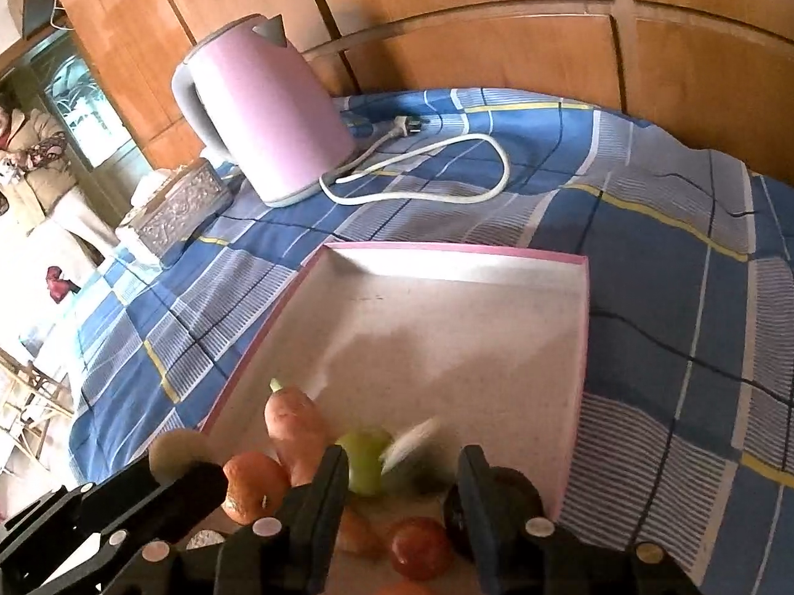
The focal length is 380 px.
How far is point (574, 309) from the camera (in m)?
0.205
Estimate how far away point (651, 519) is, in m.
0.130
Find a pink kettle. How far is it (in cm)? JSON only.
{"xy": [248, 93], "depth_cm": 31.3}
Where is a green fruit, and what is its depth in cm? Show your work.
Position in the image: (364, 445)
Edge pixels: (352, 492), (367, 428)
Apparent size = √((367 - 352)² + (492 - 428)²) = 66 px
Actual size ≈ 3.0 cm
Distance from the camera = focal length × actual size / apparent size = 380 × 3.0 / 66 = 17.3 cm
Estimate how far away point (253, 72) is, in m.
0.298
